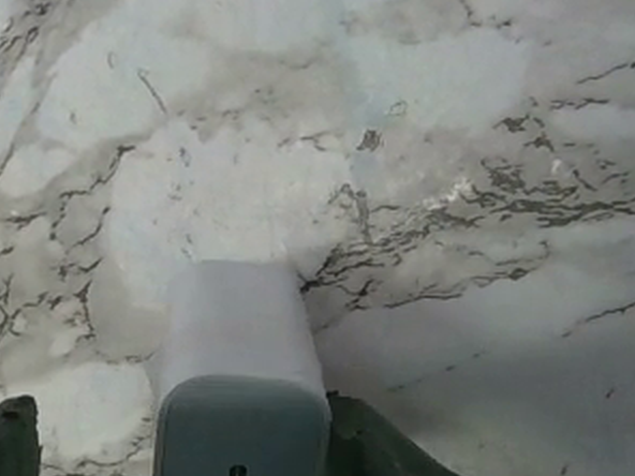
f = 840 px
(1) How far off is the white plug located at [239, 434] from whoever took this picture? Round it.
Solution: The z-distance from the camera to the white plug located at [239, 434] is 0.12m.
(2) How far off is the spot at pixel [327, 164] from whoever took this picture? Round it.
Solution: The z-distance from the camera to the spot at pixel [327, 164] is 0.17m.
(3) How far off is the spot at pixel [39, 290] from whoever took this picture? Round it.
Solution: The z-distance from the camera to the spot at pixel [39, 290] is 0.22m.
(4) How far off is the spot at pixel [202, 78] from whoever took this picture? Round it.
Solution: The z-distance from the camera to the spot at pixel [202, 78] is 0.19m.
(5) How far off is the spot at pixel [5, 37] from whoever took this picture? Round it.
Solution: The z-distance from the camera to the spot at pixel [5, 37] is 0.22m.
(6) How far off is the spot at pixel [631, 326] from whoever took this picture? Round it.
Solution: The z-distance from the camera to the spot at pixel [631, 326] is 0.15m.
